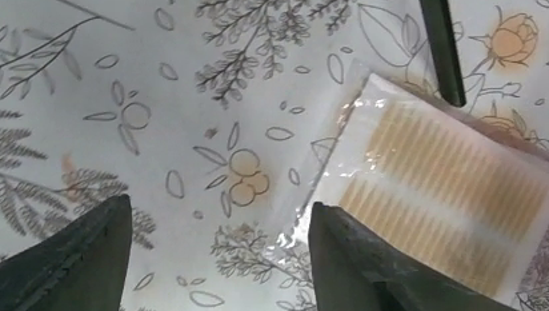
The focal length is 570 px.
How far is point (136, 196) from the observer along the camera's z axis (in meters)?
0.171

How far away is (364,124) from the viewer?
19.0cm

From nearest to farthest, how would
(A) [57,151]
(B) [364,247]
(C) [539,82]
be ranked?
(B) [364,247], (A) [57,151], (C) [539,82]

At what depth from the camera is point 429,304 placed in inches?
3.30

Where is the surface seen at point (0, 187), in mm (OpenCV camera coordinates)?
(-79, 9, 158)

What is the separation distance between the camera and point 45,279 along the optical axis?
3.49 inches

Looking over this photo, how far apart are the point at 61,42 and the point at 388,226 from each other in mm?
121

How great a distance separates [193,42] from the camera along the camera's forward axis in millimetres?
170

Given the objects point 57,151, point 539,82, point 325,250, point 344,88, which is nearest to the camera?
point 325,250

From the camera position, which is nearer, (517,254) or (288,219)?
(288,219)

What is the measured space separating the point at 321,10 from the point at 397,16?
0.027 meters

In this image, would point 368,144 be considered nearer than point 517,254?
Yes

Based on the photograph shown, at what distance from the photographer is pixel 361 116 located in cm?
18.9

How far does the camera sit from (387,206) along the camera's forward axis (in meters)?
0.198

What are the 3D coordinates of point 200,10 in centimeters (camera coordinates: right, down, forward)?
(-2.2, -4.3, 16.9)

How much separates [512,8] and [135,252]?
0.151 metres

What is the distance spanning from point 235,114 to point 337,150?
0.036 meters

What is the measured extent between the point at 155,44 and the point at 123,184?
0.140 feet

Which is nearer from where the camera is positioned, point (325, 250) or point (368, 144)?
point (325, 250)

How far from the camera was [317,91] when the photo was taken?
0.185 m

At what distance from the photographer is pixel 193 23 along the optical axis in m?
0.169

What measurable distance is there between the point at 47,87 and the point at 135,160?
0.033 meters

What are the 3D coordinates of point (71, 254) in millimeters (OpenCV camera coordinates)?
(-37, 18, 102)
